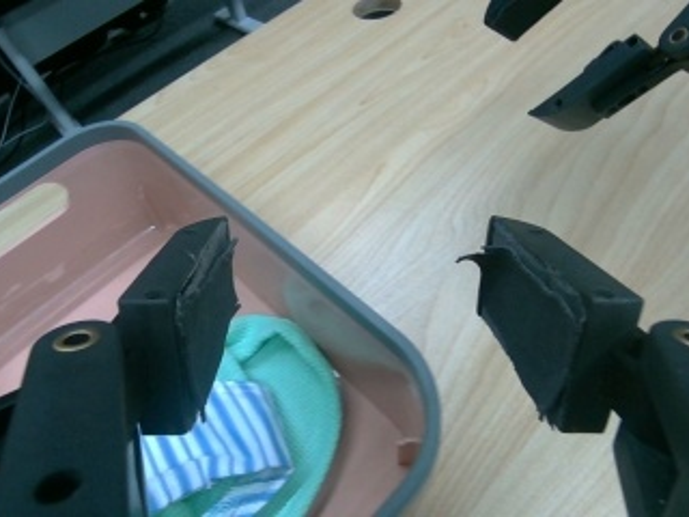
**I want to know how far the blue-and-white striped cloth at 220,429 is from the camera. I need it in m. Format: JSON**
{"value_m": 0.220}

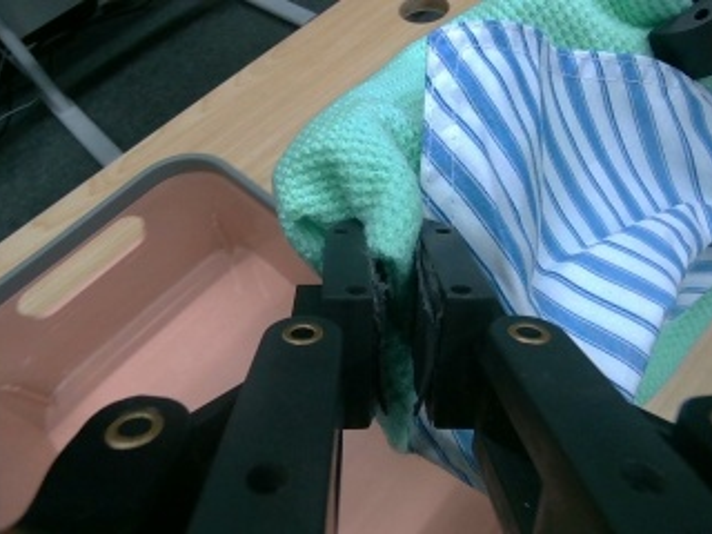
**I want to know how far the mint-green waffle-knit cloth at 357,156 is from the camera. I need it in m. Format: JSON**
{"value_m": 0.099}

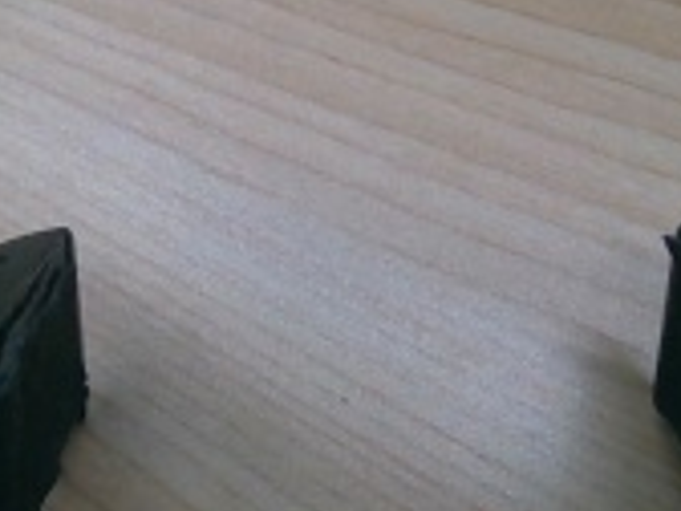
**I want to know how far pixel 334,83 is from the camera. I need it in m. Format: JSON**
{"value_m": 0.128}

